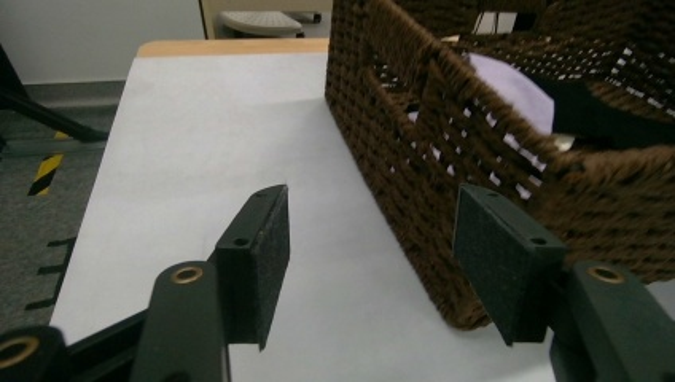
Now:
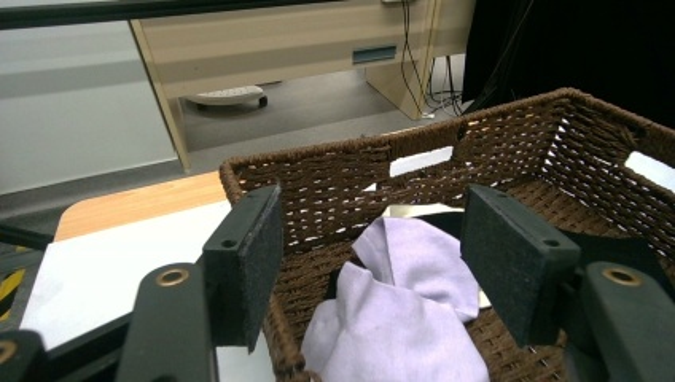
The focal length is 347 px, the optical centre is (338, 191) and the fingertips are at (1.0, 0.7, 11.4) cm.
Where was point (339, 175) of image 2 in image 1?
[431, 13]
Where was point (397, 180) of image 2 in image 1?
[478, 38]
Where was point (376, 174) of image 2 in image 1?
[463, 22]
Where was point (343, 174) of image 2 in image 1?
[434, 12]
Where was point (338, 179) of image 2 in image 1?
[428, 16]
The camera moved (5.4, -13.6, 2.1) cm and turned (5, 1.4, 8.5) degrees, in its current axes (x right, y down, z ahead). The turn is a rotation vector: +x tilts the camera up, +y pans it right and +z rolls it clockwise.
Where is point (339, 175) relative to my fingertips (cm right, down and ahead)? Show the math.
In image 1: (431, 13)
Lens distortion: small
With the camera's turn undone = (431, 13) rotated by (-5, -1.4, -8.5) degrees = (395, 40)
Disparity in y = 40 − 175 = -135 px
Pixels from centre = 40 − 191 = -151 px
Depth = (focal length × move down − pixels from centre × move ahead) ÷ disparity = (347 × (-13.6) − (-151) × 2.1) ÷ (-135) = (-4719.2 − (-317.1)) ÷ (-135) = -4402.1 ÷ (-135) = 32.6 cm
Right of the camera = (x − centre x) × depth ÷ focal length = (339 − 338) × 32.6 ÷ 347 = 0.1 cm
Down from the camera = (y − centre y) × depth ÷ focal length = (175 − 191) × 32.6 ÷ 347 = -1.5 cm
Offset = (right, down, depth) − fingertips = (0.1, -1.5, 32.6) − (1.0, 0.7, 11.4) = (-0.9, -2.2, 21.2) cm
Between the fingers? no
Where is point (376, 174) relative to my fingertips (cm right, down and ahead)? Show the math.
In image 1: (463, 22)
Lens distortion: small
With the camera's turn undone = (463, 22) rotated by (-5, -1.4, -8.5) degrees = (426, 44)
Disparity in y = 44 − 174 = -130 px
Pixels from centre = 44 − 191 = -147 px
Depth = (focal length × move down − pixels from centre × move ahead) ÷ disparity = (347 × (-13.6) − (-147) × 2.1) ÷ (-130) = (-4719.2 − (-308.7)) ÷ (-130) = -4410.5 ÷ (-130) = 33.9 cm
Right of the camera = (x − centre x) × depth ÷ focal length = (376 − 338) × 33.9 ÷ 347 = 3.7 cm
Down from the camera = (y − centre y) × depth ÷ focal length = (174 − 191) × 33.9 ÷ 347 = -1.7 cm
Offset = (right, down, depth) − fingertips = (3.7, -1.7, 33.9) − (1.0, 0.7, 11.4) = (2.7, -2.4, 22.5) cm
Between the fingers? no
